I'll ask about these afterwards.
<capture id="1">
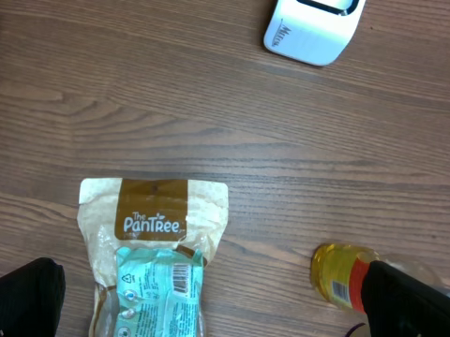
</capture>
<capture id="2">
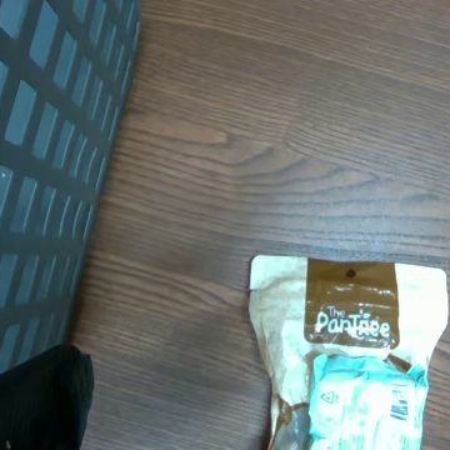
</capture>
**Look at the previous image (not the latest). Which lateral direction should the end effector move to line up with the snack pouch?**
Left.

